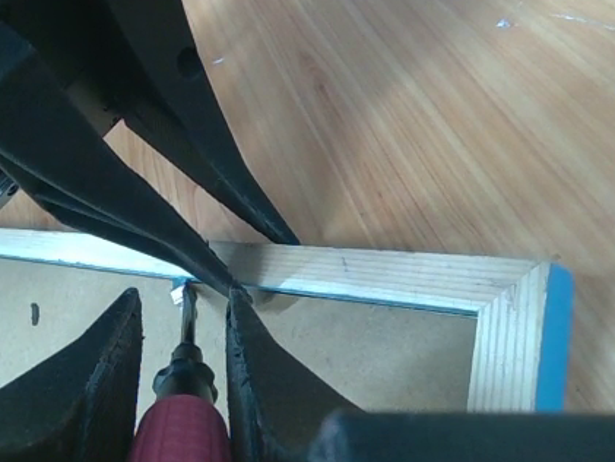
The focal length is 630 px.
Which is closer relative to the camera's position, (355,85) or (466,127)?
(466,127)

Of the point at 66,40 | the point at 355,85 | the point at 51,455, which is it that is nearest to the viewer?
the point at 51,455

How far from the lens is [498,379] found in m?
0.158

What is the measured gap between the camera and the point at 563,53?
0.189 meters

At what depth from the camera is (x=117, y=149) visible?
310 millimetres

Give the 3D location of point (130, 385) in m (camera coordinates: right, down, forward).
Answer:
(-0.032, 0.028, 0.110)

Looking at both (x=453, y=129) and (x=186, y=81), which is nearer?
(x=186, y=81)

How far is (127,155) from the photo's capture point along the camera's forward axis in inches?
11.87

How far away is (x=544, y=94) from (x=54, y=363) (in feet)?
0.505

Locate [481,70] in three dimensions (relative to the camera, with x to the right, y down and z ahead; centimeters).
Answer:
(5.2, -4.9, 20.3)

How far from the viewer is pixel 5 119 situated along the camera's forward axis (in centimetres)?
12.7

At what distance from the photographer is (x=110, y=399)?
9.0cm

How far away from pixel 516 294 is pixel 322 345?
0.064 meters

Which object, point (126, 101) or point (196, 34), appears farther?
point (196, 34)

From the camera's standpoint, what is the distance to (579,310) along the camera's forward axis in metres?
0.170

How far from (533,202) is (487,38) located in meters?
0.056

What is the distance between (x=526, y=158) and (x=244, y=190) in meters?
0.081

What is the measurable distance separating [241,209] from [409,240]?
0.054m

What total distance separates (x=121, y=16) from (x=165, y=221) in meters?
0.060

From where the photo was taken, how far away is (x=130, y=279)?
26.4 cm

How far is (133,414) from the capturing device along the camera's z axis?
0.113 meters

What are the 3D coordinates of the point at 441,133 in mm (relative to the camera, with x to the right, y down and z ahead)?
(41, -31, 205)

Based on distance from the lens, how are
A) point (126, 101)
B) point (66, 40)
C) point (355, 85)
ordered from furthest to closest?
1. point (355, 85)
2. point (126, 101)
3. point (66, 40)
